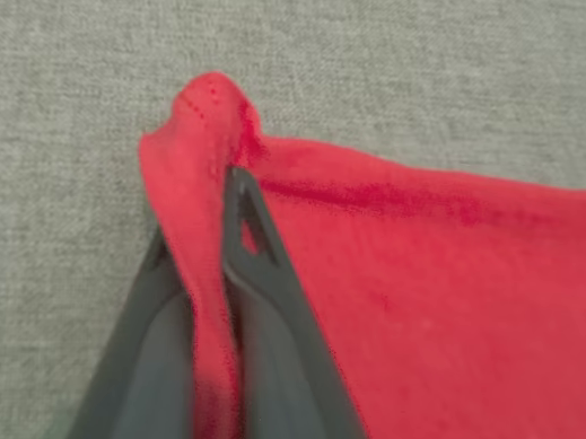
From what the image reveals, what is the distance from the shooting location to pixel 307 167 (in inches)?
4.37

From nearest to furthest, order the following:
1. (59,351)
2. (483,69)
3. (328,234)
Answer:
(59,351) < (328,234) < (483,69)

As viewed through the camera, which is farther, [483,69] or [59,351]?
[483,69]

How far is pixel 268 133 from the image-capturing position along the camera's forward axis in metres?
0.113

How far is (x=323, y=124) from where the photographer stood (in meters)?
0.118

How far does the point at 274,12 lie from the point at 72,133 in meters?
0.057

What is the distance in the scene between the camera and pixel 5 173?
0.313 feet

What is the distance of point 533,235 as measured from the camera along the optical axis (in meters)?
0.123

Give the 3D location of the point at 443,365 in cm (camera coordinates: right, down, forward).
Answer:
(2.5, 2.5, 10.4)

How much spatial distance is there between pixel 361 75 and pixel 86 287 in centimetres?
7.6

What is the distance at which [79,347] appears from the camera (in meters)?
0.089

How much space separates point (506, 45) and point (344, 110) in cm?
5.2

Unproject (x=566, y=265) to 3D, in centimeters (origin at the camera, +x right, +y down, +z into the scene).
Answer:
(5.4, 0.9, 12.2)

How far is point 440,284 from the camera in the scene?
11.1 centimetres

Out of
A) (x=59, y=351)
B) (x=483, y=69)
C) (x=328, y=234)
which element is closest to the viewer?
(x=59, y=351)

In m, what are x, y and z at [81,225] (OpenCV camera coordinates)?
(-0.038, 0.001, 0.096)

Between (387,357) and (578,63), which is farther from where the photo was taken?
(578,63)

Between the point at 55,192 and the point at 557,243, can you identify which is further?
the point at 557,243

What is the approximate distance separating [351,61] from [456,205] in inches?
1.56

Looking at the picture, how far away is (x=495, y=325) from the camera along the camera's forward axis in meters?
0.111

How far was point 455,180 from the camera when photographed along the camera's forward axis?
12.0 cm

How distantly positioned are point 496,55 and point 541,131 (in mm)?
22

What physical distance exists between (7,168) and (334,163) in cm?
6.4
